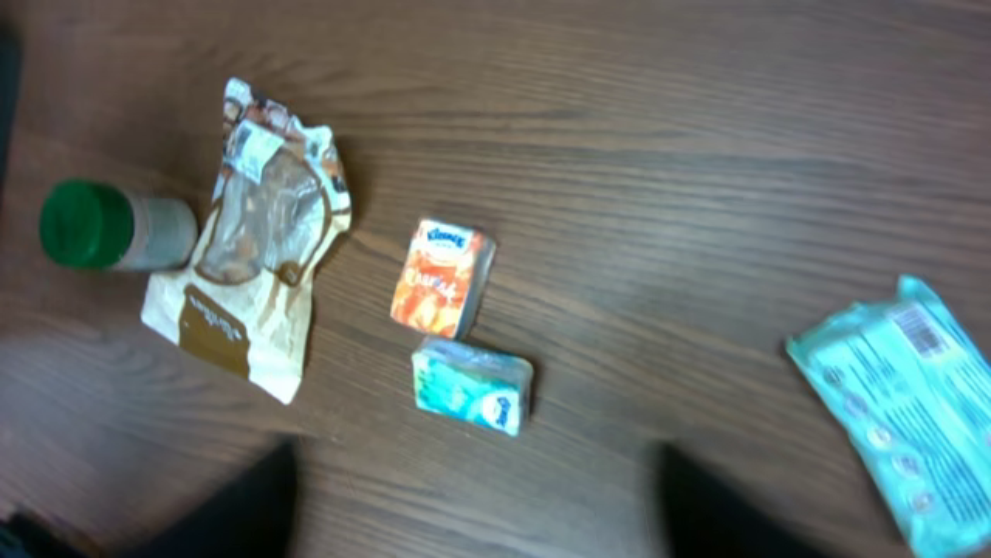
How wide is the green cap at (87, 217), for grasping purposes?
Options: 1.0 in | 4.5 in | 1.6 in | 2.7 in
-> 2.7 in
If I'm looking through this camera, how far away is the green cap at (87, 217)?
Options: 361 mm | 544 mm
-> 361 mm
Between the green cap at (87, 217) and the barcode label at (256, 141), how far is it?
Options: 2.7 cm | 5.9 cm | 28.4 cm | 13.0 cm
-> 13.0 cm
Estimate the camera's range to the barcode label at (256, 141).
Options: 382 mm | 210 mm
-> 382 mm
